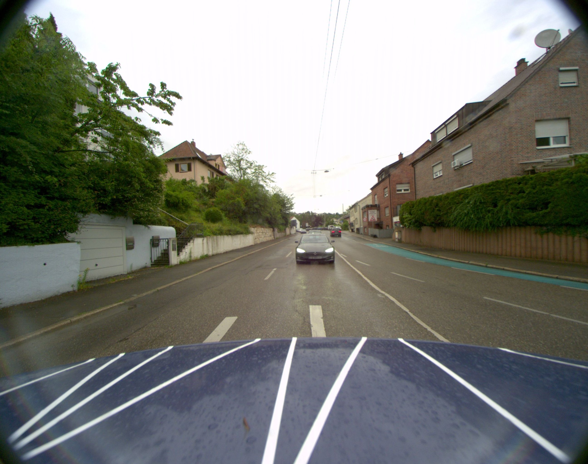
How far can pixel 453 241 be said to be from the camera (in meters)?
13.6

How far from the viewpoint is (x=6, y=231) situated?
5155 mm

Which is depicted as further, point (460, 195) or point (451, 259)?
point (460, 195)

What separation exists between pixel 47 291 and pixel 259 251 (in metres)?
13.4

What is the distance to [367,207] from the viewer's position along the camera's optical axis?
3393cm

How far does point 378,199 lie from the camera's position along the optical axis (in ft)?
111

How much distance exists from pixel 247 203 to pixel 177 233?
1225 cm

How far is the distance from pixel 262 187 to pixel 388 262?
2243cm

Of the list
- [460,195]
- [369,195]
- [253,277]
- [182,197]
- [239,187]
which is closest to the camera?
[253,277]

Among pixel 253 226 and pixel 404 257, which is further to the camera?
pixel 253 226

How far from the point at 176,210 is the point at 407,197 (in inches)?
1073

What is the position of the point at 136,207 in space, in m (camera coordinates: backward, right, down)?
(-8.61, -6.60, -1.10)

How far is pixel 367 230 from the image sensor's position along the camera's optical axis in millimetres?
34975

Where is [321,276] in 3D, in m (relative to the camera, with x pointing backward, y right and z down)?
(-7.70, 0.97, 1.59)

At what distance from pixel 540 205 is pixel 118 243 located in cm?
1871

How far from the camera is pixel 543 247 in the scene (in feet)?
31.0

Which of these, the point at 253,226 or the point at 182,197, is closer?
the point at 182,197

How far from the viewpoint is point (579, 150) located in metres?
11.6

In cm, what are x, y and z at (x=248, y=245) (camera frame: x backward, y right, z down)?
(-2224, -508, 120)

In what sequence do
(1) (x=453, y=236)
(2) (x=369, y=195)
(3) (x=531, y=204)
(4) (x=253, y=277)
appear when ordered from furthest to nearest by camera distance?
(2) (x=369, y=195)
(1) (x=453, y=236)
(3) (x=531, y=204)
(4) (x=253, y=277)

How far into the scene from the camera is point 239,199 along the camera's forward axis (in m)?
20.4

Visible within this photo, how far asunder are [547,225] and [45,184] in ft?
58.8

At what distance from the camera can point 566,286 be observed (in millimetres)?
6475
